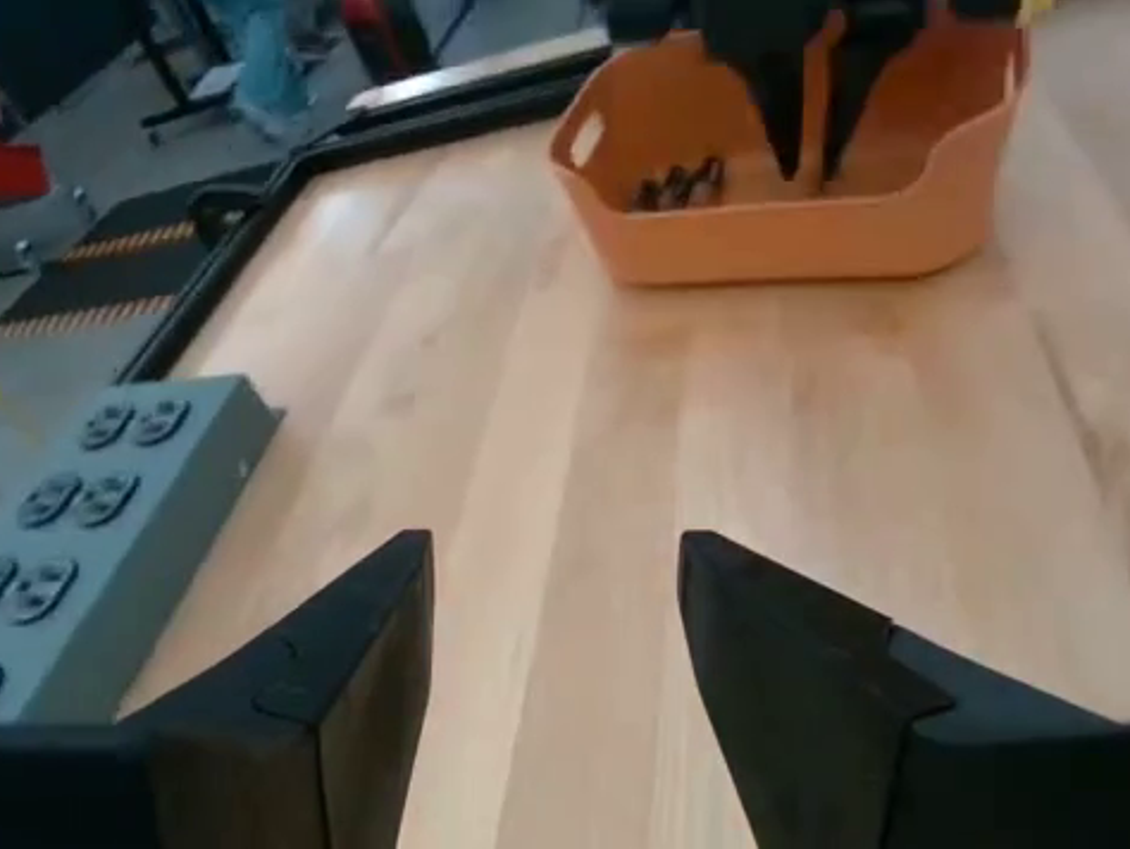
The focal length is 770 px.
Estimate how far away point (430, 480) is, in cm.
35.8
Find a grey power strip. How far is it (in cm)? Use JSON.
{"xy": [17, 647], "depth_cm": 31.3}
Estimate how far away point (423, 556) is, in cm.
9.4
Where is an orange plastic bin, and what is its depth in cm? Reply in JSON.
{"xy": [659, 113], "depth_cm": 43.4}
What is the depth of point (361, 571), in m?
0.088
